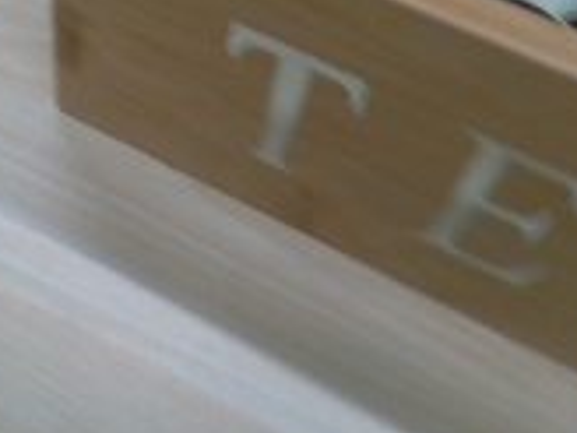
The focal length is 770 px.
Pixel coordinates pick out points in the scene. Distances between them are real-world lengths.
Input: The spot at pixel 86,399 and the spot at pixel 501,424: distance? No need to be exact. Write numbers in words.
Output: Nine centimetres.
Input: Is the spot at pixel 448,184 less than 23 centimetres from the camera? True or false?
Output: True.
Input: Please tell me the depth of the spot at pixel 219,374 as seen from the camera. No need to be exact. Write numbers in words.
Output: Seventeen centimetres.
